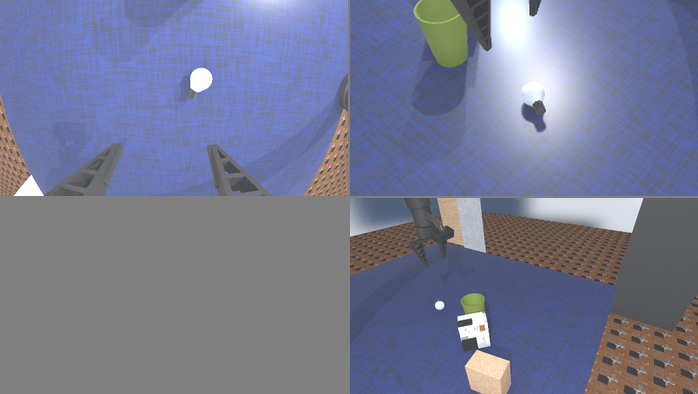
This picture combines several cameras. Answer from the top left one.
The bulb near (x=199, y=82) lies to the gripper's right.
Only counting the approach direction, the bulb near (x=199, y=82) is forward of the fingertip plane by 13 cm.
